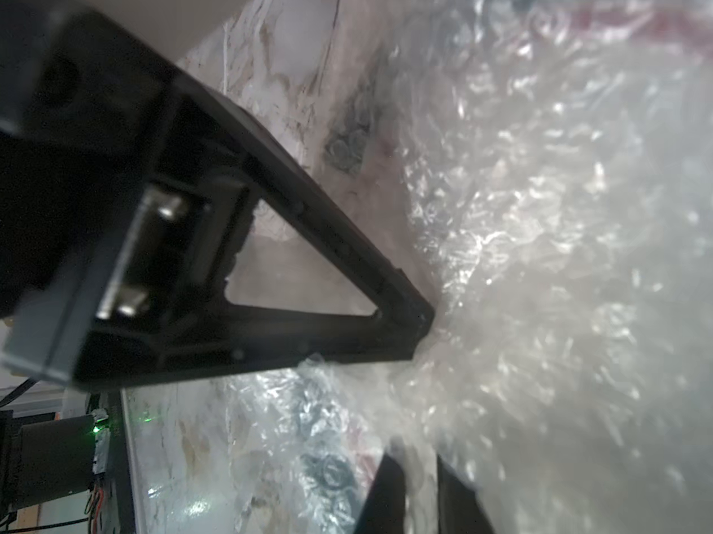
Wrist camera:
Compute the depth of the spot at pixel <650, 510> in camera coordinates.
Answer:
7.2 cm or so.
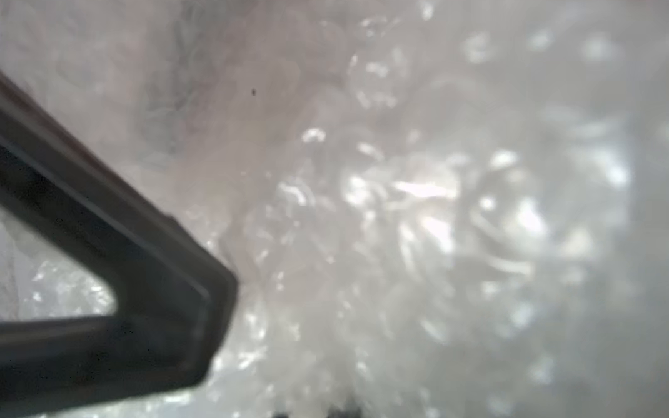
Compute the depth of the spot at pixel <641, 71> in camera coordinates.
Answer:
6.8 cm or so.
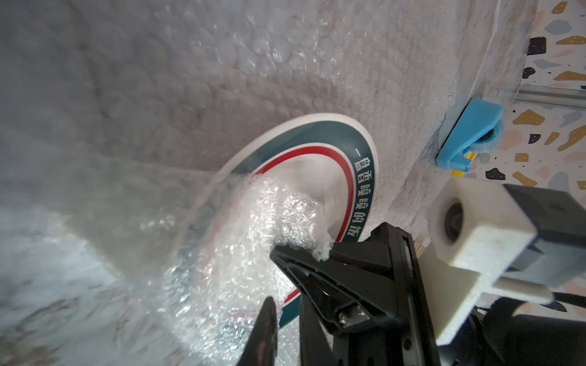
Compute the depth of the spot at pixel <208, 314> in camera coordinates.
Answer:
13.2 cm or so.
